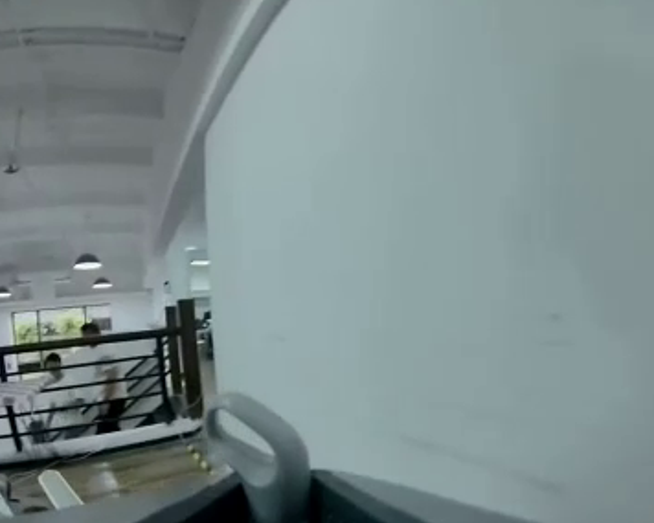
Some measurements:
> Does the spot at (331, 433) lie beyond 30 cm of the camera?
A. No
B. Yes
B. Yes
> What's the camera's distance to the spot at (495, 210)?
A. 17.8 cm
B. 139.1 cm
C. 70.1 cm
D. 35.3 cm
D. 35.3 cm
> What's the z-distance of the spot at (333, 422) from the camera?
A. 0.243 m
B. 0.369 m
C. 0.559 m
C. 0.559 m
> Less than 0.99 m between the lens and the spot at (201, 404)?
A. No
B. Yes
A. No
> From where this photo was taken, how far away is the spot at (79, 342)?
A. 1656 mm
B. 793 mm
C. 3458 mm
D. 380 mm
A. 1656 mm
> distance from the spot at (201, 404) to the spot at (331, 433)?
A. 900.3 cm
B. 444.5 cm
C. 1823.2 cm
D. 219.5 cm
D. 219.5 cm
